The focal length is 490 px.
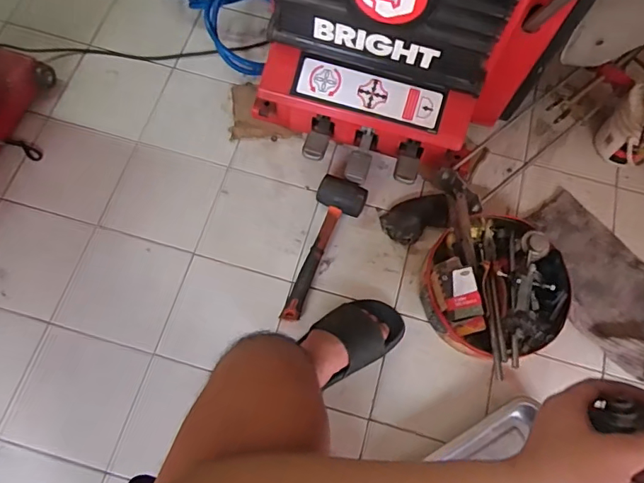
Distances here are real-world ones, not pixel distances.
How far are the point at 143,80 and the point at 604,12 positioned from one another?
87.5 centimetres

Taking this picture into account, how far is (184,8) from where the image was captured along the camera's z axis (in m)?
1.100

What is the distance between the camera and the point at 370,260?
3.092ft

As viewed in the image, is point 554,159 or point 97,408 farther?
point 554,159

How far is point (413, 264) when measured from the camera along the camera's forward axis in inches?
37.40

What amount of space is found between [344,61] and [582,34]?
426 millimetres

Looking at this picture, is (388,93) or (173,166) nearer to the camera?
(388,93)

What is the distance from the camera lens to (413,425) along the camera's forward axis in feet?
2.788

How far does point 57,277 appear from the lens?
890mm

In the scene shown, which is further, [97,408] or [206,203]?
[206,203]

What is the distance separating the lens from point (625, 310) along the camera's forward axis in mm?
917

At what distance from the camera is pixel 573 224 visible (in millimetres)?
976

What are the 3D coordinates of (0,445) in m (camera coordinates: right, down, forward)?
(-0.515, 0.327, 0.789)

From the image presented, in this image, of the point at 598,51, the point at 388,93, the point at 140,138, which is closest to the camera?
the point at 388,93

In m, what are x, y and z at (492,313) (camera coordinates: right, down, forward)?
(0.299, 0.126, 0.864)

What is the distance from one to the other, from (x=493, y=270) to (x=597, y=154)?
1.285 ft

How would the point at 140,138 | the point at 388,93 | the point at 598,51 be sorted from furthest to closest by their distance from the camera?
the point at 140,138 > the point at 598,51 > the point at 388,93

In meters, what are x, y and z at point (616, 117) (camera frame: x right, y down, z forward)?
(0.581, -0.243, 0.970)

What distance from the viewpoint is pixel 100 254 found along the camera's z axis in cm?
92.0

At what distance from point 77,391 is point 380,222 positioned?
2.061 feet

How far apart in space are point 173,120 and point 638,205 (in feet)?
3.200

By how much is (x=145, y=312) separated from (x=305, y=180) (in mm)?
397

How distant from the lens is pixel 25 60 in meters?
0.977
